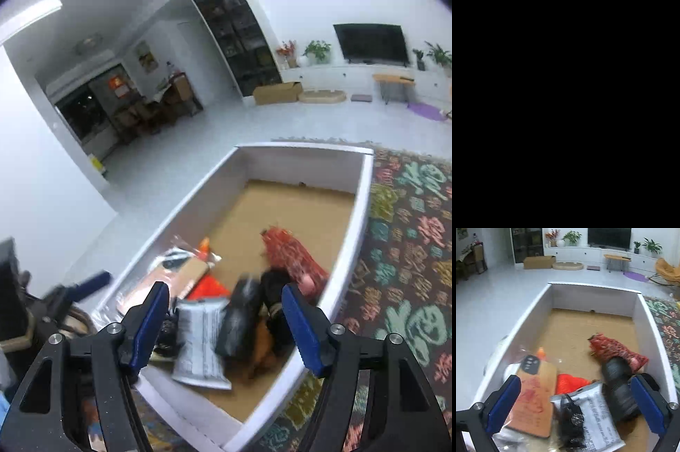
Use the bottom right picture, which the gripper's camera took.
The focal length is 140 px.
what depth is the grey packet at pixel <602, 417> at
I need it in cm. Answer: 21.7
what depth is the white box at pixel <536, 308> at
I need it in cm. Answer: 39.1
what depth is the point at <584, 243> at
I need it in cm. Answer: 239.1
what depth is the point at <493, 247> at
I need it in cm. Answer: 290.7
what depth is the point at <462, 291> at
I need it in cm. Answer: 226.7
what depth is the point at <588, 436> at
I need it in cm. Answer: 19.4
